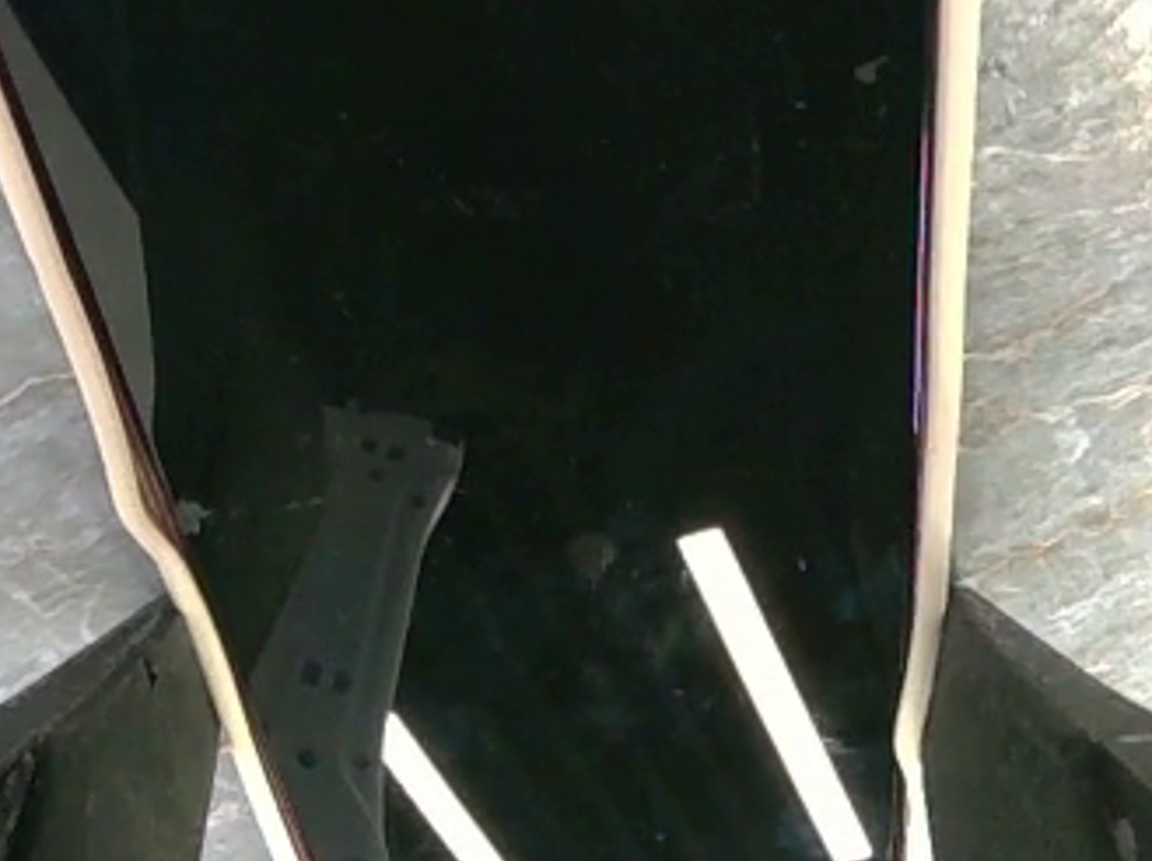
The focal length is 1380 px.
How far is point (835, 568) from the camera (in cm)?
13.7
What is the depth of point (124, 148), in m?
0.112
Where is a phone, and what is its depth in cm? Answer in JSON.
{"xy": [467, 61], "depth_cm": 10.6}
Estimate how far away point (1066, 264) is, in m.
0.124
